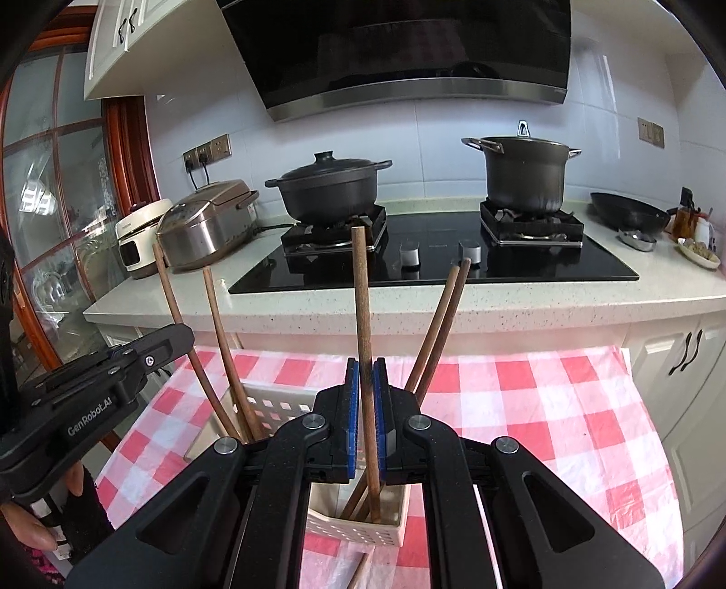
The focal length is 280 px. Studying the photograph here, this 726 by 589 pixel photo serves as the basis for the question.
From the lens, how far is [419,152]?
777 millimetres

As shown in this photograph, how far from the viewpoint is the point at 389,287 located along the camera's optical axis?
1.405ft

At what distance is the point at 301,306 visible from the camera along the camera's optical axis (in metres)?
0.42

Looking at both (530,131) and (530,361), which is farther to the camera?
(530,131)

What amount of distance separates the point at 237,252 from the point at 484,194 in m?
0.79

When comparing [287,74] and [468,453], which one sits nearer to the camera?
[468,453]

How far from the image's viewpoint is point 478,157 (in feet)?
2.45

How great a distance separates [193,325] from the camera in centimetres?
47.2

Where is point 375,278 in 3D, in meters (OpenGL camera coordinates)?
(0.017, 0.034, -0.458)

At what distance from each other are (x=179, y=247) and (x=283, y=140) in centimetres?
49.5

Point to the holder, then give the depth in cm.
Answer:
(359,528), 13.8 cm

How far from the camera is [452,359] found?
1.318 ft

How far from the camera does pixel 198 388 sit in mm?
413

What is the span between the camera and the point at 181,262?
2.207 feet

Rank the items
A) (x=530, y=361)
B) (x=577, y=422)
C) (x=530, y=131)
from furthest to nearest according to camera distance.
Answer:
1. (x=530, y=131)
2. (x=530, y=361)
3. (x=577, y=422)

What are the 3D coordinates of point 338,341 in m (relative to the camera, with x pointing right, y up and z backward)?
(-0.040, -0.065, -0.429)

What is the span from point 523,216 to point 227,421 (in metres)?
0.60

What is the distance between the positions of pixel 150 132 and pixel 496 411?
62.17 inches
